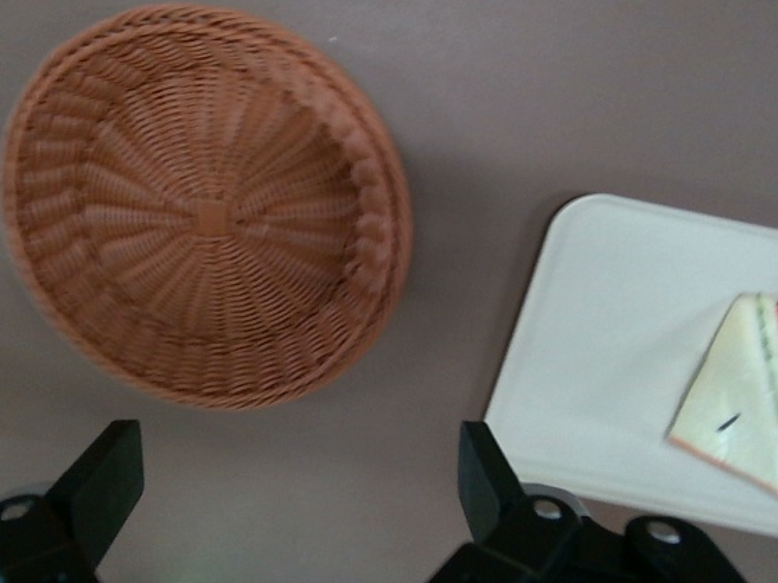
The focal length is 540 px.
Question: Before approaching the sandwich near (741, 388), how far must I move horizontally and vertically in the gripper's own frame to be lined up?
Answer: Move 13.4 inches to the right and 4.0 inches down.

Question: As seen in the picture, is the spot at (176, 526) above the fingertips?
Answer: No.

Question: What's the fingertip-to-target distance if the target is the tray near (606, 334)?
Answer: Distance is 14.0 inches.

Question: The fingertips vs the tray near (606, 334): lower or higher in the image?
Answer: In the image, the fingertips appear lower than the tray near (606, 334).

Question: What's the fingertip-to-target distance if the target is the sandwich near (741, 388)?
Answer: Distance is 17.5 inches.

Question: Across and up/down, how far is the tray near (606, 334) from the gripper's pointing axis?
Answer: The sideways and vertical offset from the gripper's axis to the tray near (606, 334) is 8.9 inches to the right and 2.2 inches down.

